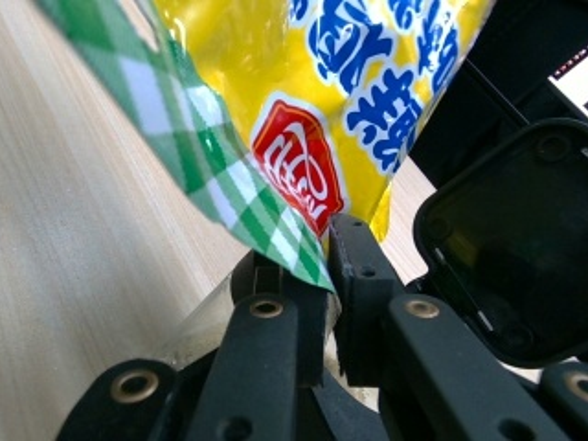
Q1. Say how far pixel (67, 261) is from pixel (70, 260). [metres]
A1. 0.002 metres

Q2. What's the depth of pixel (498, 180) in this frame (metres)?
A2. 0.153 metres

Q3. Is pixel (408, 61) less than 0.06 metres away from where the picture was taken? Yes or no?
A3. no

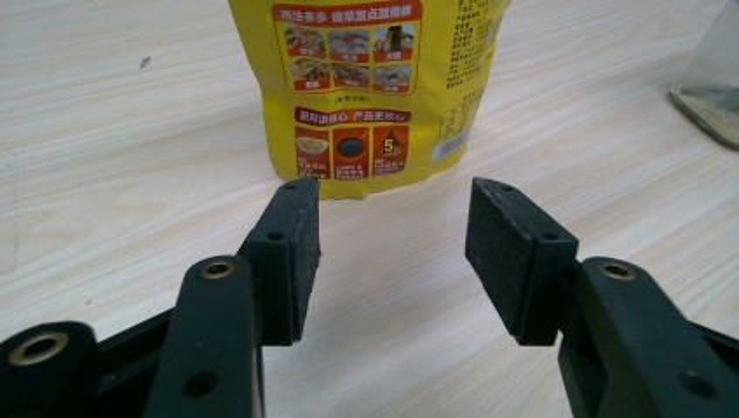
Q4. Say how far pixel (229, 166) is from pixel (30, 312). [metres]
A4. 0.106 metres

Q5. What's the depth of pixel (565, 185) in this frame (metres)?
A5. 0.211 metres

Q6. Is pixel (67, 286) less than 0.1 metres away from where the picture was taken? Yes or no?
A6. no

